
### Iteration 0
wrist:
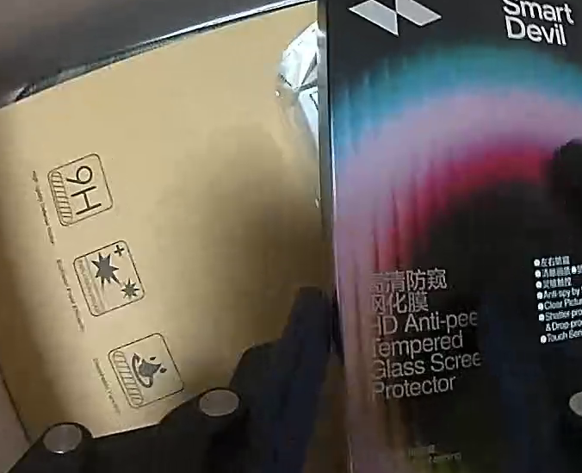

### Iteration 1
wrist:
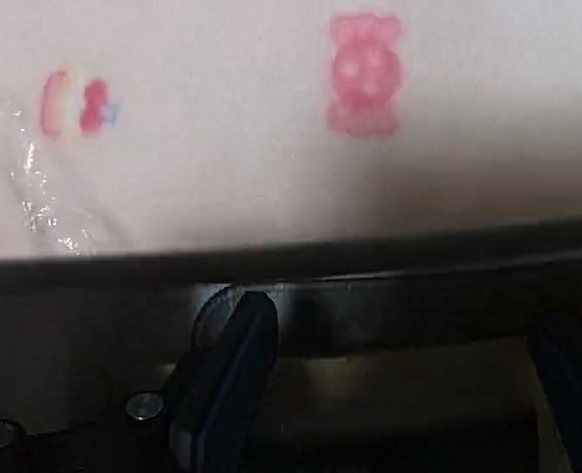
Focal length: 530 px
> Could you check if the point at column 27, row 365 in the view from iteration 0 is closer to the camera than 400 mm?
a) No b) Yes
b
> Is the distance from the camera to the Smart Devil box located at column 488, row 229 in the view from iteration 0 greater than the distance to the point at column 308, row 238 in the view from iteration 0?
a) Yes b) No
b
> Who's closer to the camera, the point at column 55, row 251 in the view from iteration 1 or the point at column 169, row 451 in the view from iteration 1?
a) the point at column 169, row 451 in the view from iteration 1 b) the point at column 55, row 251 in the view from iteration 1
a
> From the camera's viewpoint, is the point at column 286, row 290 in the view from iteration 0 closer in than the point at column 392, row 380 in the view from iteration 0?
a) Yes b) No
b
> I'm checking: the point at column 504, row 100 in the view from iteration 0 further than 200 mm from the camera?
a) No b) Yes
a
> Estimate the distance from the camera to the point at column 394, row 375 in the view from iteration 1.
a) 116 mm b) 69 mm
a
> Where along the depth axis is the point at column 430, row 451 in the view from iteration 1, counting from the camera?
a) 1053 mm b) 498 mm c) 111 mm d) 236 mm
c
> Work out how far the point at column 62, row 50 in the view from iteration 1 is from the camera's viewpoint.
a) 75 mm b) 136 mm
b
